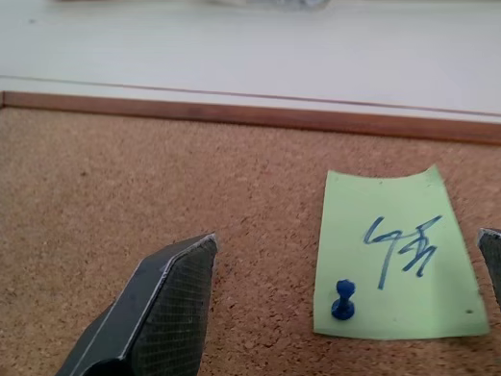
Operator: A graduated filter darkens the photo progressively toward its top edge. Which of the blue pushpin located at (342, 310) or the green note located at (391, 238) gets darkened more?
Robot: the green note
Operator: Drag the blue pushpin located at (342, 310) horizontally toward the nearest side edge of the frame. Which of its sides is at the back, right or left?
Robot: left
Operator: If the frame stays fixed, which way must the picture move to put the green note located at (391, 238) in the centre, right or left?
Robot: left
